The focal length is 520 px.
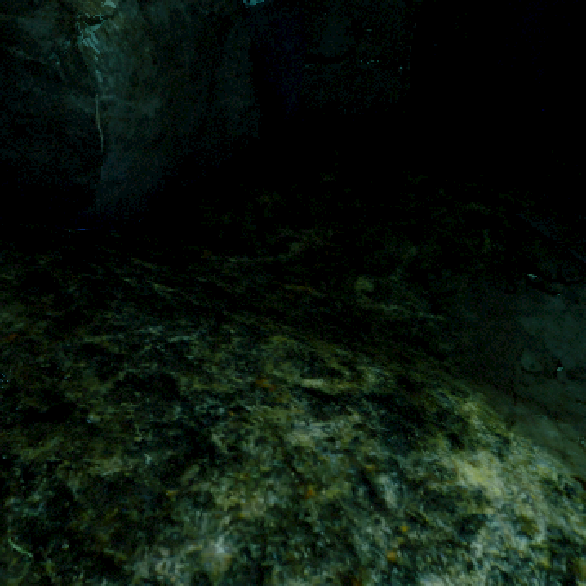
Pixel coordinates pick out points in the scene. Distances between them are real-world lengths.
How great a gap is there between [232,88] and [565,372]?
129 inches

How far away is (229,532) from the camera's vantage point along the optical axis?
1864 mm

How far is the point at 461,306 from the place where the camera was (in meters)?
3.85

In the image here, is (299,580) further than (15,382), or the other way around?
(15,382)

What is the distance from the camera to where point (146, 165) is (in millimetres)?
3554

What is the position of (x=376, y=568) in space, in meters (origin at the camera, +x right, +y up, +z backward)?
(0.31, -1.01, -1.85)

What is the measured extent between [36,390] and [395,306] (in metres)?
2.37

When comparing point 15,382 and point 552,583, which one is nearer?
point 552,583

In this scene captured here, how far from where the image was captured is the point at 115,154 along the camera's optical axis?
10.4 feet

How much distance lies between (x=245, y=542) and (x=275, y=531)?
0.12 metres

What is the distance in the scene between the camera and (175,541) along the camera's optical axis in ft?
5.96

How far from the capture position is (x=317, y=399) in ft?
8.15

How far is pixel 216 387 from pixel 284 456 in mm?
466

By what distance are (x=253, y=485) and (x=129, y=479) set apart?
463 millimetres

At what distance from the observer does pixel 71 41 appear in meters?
2.72

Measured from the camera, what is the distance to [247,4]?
4.08m

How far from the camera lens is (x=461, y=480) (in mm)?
2235

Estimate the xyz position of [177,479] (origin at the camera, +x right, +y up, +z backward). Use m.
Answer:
(-0.44, -0.72, -2.00)

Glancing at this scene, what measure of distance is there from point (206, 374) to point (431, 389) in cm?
122

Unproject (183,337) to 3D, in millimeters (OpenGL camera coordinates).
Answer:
(-543, -234, -2680)

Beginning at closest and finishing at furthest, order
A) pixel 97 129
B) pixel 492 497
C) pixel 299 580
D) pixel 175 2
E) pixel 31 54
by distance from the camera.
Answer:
pixel 299 580 < pixel 492 497 < pixel 31 54 < pixel 97 129 < pixel 175 2

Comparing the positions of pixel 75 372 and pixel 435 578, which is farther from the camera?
pixel 75 372

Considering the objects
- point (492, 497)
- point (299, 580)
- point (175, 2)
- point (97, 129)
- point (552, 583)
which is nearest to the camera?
point (299, 580)
